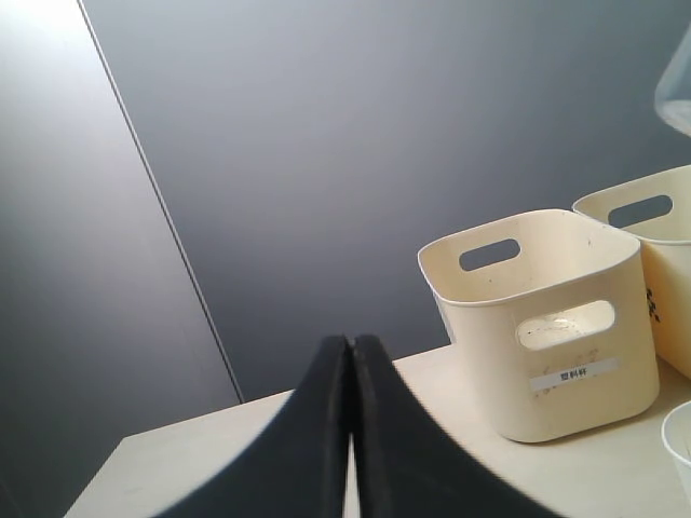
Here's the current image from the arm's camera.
[INFO] estimated depth of pixel column 280, row 287: 37.5 inches
[INFO] spatial distance pixel column 343, row 169 to pixel column 611, row 305: 20.5 inches
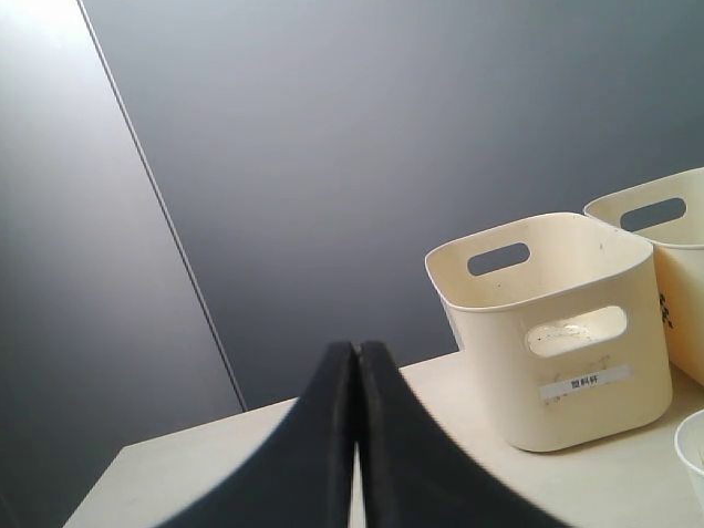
[INFO] estimated depth of pixel column 231, row 81: 33.4 inches
[INFO] spatial distance pixel column 280, row 264 to pixel column 231, row 81: 12.1 inches
